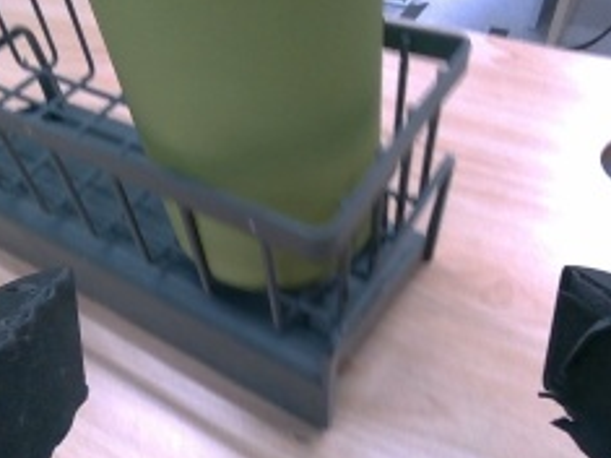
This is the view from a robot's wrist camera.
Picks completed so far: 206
what depth is point [136, 454] at
A rough figure will do.
8 inches
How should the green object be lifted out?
Grip its sides and lift straight up.
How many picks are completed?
206 picks
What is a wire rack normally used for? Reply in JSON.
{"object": "wire rack", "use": "holding and organizing items"}
Depth to the tall green bottle at [250, 105], please. A rough figure will do.
5 inches
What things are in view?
A green cylindrical container stands in a dark wire rack on a light wooden surface, with black gripper fingers at the edges.
